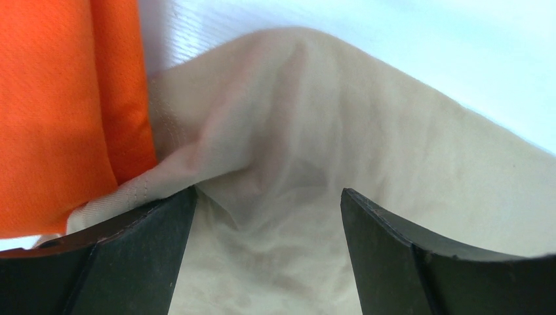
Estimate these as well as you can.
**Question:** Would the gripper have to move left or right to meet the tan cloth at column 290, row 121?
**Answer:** Right.

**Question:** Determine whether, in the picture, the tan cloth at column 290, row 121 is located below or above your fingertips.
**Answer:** Above.

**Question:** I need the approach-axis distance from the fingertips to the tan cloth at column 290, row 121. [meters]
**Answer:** Roughly 0.024 meters.

